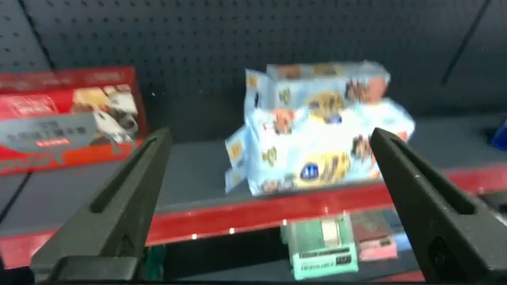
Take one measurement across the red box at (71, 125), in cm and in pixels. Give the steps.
True size ≈ 13.3 cm
Edges: (68, 70), (74, 164)
Size in the image = √((74 - 68)² + (164 - 70)²) = 94 px
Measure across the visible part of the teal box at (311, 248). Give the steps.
True size ≈ 17.8 cm
Edges: (289, 252), (354, 242)
Size in the image = √((354 - 289)² + (252 - 242)²) = 66 px
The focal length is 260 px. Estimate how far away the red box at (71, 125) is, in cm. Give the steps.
Depth = focal length · true size / size in the image = 260 · 13.3 / 94 = 36.8 cm
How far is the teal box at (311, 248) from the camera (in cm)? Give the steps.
Depth = focal length · true size / size in the image = 260 · 17.8 / 66 = 70.1 cm
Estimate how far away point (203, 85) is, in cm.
53.6
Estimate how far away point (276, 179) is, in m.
0.33
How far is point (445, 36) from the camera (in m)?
0.61
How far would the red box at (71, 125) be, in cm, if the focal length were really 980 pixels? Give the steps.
Depth = focal length · true size / size in the image = 980 · 13.3 / 94 = 138.7 cm
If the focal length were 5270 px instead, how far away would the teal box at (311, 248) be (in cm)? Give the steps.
Depth = focal length · true size / size in the image = 5270 · 17.8 / 66 = 1421.3 cm
